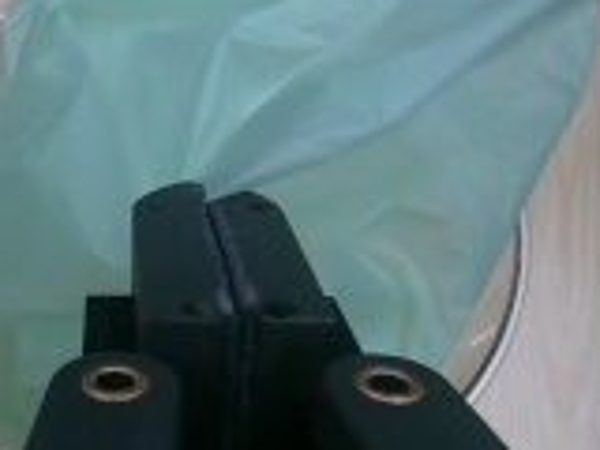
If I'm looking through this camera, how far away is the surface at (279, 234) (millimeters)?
approximately 106 millimeters
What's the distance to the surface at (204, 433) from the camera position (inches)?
approximately 3.3 inches
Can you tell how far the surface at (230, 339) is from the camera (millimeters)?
approximately 83 millimeters
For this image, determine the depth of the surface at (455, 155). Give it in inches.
approximately 6.2 inches
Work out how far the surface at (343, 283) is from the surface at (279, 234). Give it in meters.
approximately 0.048 meters
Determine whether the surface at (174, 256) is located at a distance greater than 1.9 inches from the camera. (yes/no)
yes
